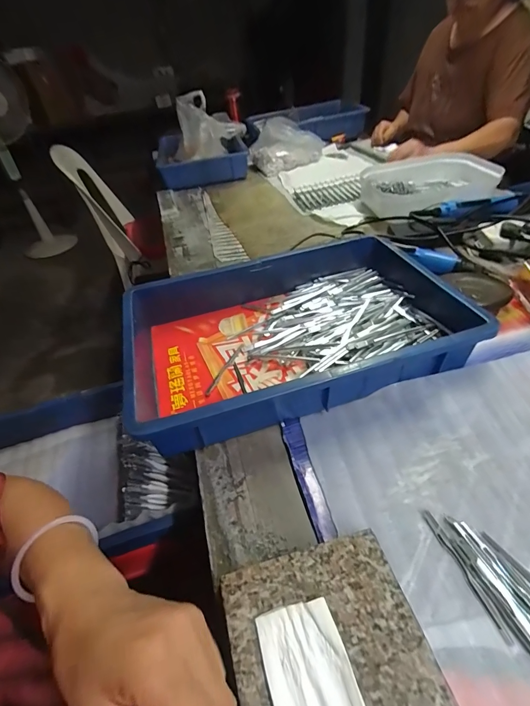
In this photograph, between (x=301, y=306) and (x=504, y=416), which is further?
(x=301, y=306)

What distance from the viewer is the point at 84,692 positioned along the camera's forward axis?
0.174m

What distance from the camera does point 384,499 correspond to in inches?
13.40

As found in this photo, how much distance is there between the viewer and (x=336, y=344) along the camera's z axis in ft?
1.564

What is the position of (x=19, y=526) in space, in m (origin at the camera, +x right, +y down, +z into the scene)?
(-0.212, 0.149, 0.295)

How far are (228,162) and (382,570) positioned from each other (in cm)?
119.7

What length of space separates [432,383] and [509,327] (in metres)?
0.195

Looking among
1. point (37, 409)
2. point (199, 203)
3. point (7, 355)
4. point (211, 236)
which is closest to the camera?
point (37, 409)

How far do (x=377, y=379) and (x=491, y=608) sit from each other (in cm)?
22.4

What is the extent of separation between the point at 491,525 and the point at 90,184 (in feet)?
5.573

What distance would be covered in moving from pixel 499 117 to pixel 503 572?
1.143 metres

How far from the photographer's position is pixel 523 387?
41.3 centimetres

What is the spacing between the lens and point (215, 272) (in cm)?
55.4

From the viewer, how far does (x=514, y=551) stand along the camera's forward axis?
0.986ft

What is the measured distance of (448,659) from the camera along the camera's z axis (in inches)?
9.94

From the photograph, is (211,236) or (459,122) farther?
(459,122)

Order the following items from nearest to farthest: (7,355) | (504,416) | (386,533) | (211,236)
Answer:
(386,533) → (504,416) → (211,236) → (7,355)

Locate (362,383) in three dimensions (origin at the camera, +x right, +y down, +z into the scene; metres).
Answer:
(0.113, 0.035, 0.403)

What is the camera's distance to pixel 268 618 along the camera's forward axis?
25.2 centimetres

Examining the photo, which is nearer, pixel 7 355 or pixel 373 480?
pixel 373 480

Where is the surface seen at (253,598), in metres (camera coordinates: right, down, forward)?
(-0.009, 0.189, 0.264)

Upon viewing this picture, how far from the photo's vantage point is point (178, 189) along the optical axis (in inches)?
46.35

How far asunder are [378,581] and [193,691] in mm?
159
